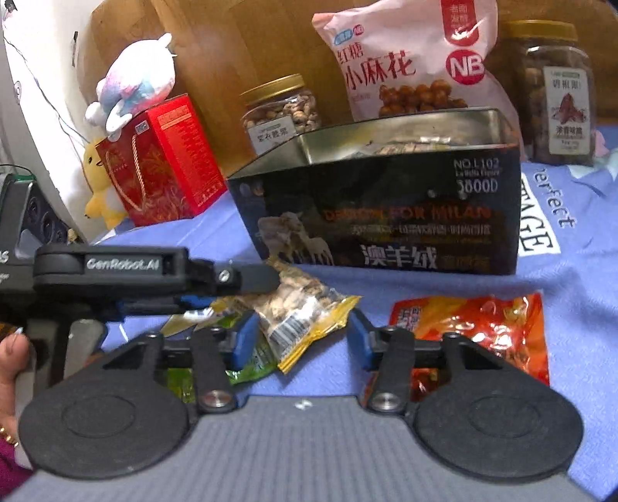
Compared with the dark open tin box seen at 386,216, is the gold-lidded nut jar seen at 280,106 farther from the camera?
yes

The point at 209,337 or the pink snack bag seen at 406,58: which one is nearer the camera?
point at 209,337

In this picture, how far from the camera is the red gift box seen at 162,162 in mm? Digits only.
402

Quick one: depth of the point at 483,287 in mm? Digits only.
136

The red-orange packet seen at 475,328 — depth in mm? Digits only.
122

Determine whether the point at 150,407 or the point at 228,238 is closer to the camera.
point at 150,407

